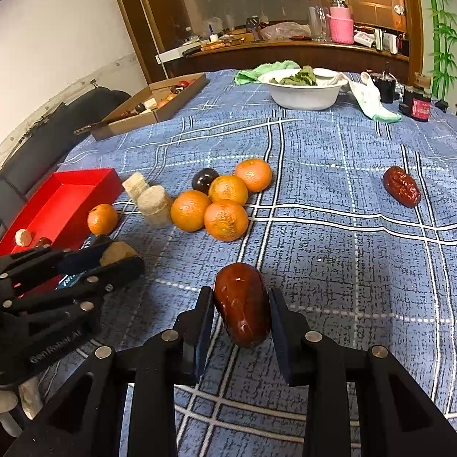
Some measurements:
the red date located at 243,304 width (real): 2.6 cm.
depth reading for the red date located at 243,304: 10.1 cm.
